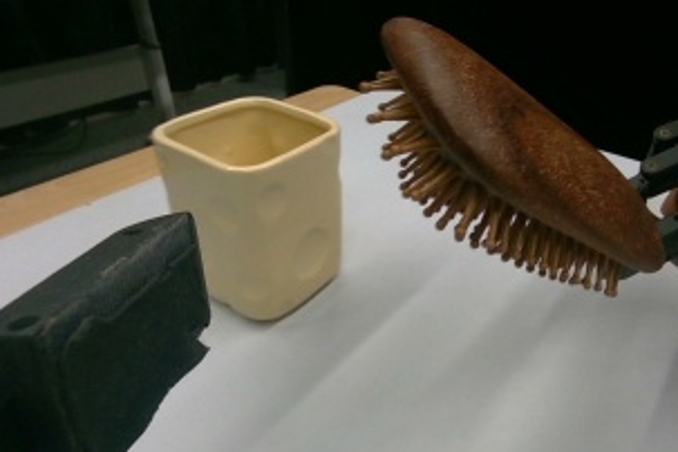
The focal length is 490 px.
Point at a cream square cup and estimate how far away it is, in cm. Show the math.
Pixel: (245, 153)
Endpoints: (235, 99), (294, 310)
Apparent span = √((294 − 235)² + (310 − 99)²) = 219 px
Real span ≈ 13.6 cm
Distance = focal length × real span / apparent span = 490 × 13.6 / 219 = 30.4 cm
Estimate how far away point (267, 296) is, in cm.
28.3
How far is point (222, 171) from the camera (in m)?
0.23
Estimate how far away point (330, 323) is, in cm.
30.8
